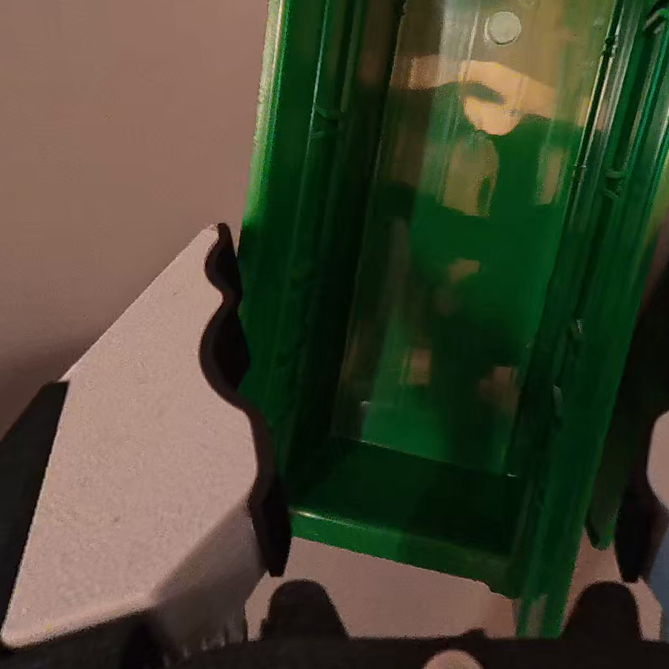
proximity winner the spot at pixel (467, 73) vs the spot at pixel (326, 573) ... The spot at pixel (467, 73).
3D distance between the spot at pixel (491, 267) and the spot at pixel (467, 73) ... 7.1 centimetres.
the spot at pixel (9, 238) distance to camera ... 37.6 centimetres.
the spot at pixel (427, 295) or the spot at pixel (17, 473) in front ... The spot at pixel (17, 473).
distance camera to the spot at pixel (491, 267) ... 21.7 centimetres.
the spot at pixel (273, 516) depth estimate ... 8.0 centimetres.
